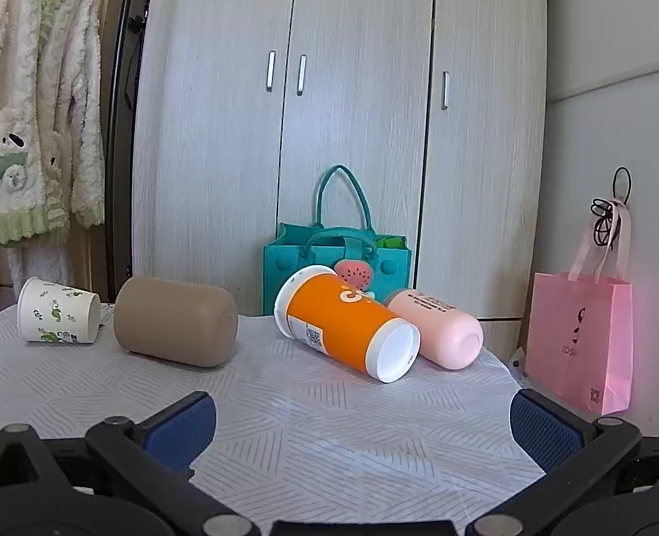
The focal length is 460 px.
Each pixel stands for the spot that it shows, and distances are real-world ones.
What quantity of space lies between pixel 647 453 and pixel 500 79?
120.5 cm

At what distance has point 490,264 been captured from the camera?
118.0 centimetres

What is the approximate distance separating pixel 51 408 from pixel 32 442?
286 mm

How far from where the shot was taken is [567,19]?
999mm

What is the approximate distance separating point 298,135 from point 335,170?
124 millimetres

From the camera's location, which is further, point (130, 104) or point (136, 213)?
point (130, 104)

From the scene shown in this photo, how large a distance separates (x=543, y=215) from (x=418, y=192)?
393 mm

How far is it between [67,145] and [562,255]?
124.2 cm

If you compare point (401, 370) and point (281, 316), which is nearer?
point (401, 370)

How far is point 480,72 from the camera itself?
1067 mm

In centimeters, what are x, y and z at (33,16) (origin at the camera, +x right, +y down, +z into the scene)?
(-56.5, -47.8, 63.1)

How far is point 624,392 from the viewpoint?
736 millimetres

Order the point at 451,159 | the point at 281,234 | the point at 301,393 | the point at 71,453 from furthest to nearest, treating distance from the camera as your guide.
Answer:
the point at 451,159
the point at 281,234
the point at 301,393
the point at 71,453

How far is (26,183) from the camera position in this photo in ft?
2.253

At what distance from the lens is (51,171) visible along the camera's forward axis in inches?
30.91

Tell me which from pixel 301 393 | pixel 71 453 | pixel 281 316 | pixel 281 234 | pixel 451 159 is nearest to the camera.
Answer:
pixel 71 453

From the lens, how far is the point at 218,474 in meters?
0.256

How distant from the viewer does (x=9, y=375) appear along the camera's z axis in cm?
33.5

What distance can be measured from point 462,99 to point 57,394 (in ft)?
3.542

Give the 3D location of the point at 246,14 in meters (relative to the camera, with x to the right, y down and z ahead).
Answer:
(-0.205, -0.601, 0.955)

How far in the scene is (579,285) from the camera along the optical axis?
87.6 centimetres

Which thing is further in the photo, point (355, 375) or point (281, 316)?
point (281, 316)

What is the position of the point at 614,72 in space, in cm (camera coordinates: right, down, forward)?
(64.3, -46.3, 83.4)
